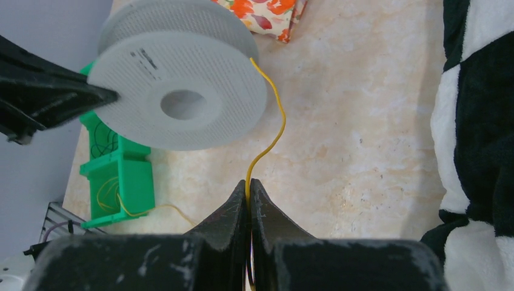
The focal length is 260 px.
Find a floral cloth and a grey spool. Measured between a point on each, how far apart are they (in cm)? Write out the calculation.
Floral cloth: at (270, 16), depth ~ 42.2 cm
Grey spool: at (184, 78), depth ~ 27.4 cm
Difference in the image plane ~ 17.0 cm
Depth difference = 42.2 - 27.4 = 14.8 cm
Total distance = sqrt(difference in the image plane**2 + depth difference**2) = sqrt(17.0**2 + 14.8**2) = 22.5 cm
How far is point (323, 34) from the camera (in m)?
0.42
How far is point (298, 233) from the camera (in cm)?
7.5
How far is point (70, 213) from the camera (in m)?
0.69
